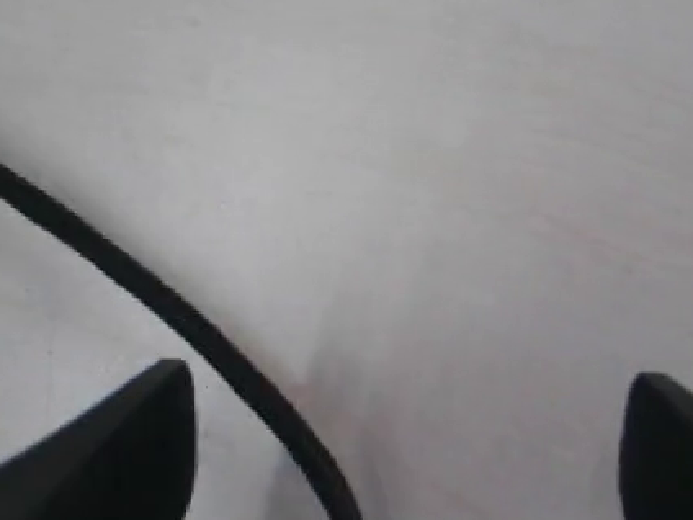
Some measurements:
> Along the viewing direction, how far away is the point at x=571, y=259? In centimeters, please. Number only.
19.2
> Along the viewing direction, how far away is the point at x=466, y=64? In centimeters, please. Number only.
19.5
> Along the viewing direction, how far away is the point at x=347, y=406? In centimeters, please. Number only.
19.1
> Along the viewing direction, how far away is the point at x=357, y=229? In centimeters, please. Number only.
19.3
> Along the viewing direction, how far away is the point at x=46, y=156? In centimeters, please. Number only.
19.6
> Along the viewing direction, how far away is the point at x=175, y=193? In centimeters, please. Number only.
19.5
